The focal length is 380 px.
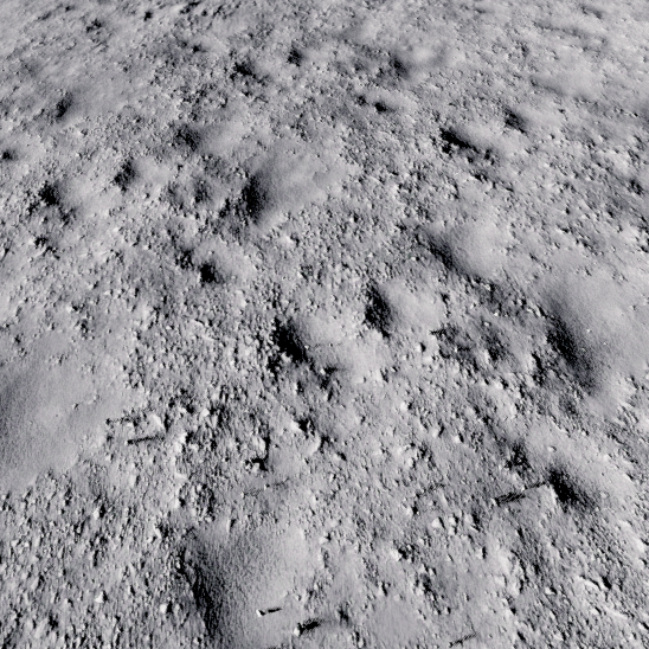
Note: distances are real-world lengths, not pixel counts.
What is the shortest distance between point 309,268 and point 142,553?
10.5 feet

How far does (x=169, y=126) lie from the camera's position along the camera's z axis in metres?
6.01

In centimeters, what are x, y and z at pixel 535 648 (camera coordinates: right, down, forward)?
(153, 236, 280)

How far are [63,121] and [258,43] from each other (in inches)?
158

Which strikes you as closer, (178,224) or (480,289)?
(480,289)

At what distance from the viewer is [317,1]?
8.74 m

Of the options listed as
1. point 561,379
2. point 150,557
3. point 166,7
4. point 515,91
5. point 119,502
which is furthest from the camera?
point 166,7

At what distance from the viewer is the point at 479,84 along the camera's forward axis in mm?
6521

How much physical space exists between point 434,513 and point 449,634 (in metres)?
0.81

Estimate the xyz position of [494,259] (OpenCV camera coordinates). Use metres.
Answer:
(1.98, -0.76, 4.56)

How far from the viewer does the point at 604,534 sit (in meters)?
3.16

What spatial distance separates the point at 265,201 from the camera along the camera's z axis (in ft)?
16.6

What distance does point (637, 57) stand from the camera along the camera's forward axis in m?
6.74

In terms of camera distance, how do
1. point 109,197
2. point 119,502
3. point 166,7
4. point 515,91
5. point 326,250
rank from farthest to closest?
point 166,7
point 515,91
point 109,197
point 326,250
point 119,502

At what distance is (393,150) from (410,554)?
5127 mm

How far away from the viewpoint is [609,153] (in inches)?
216

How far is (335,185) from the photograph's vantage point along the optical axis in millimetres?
5258

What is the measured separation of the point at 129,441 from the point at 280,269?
2.40 m

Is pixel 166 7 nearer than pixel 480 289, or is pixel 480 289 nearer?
pixel 480 289

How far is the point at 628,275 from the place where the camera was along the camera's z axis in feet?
14.5

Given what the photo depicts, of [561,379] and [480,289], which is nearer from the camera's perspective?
[561,379]

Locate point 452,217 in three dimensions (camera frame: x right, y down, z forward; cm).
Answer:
(163, -136, 493)

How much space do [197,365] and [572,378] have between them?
3725 mm
